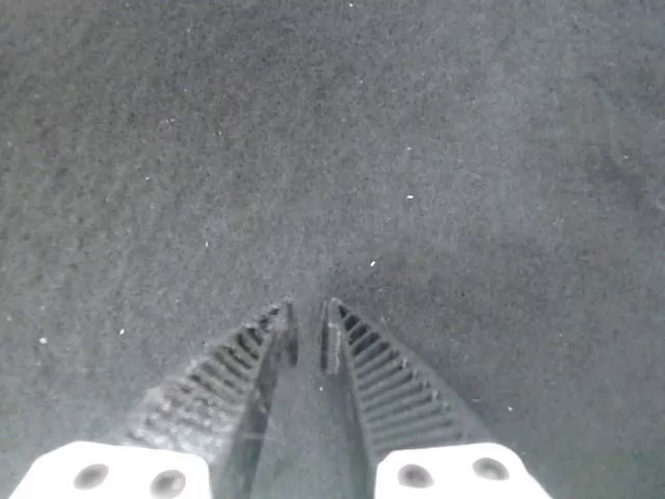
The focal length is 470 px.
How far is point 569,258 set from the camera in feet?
0.441

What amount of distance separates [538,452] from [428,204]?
0.076 metres

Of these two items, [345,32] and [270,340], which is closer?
[270,340]

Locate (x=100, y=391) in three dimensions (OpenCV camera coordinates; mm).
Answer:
(-68, 45, 143)

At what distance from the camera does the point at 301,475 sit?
13.3 cm

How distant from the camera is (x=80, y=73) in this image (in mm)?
151

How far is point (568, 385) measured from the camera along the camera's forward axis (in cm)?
13.2

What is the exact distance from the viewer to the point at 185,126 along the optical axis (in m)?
0.147

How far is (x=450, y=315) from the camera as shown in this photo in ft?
0.446

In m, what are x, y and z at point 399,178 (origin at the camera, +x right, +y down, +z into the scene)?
(0.022, -0.019, 0.140)

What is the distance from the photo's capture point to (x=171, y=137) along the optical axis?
147 mm

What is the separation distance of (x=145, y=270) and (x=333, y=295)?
2.28 inches

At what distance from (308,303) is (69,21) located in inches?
4.69

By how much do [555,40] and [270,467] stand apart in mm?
149

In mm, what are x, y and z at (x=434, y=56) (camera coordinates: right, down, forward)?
(32, -56, 142)

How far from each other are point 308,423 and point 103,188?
0.095 metres

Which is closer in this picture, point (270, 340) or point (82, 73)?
point (270, 340)

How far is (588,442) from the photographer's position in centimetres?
13.0

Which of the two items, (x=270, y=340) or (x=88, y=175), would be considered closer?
(x=270, y=340)

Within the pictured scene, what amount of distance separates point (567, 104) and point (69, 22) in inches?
6.18

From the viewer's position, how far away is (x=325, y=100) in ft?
0.472
